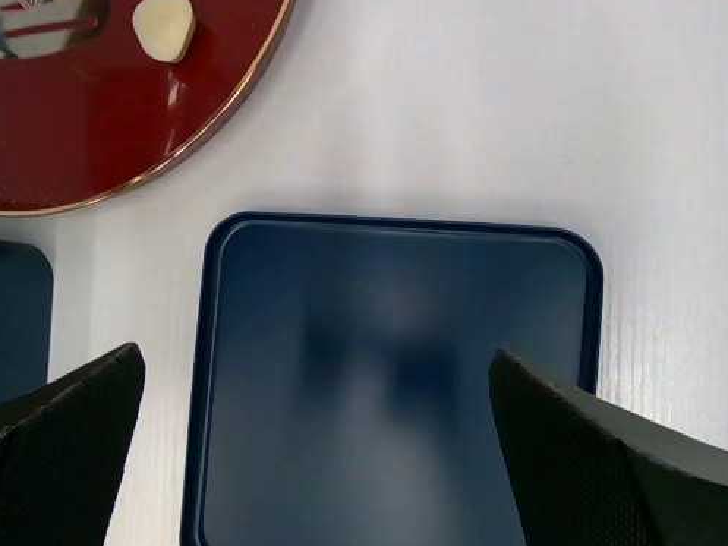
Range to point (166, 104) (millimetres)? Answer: around 295 millimetres
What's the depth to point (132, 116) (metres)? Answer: around 0.298 metres
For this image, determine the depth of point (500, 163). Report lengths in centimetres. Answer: around 27.4 centimetres
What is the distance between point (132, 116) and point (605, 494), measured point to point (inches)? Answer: around 11.3 inches
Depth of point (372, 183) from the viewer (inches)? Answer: around 11.1 inches
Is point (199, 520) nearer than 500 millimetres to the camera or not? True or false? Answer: true
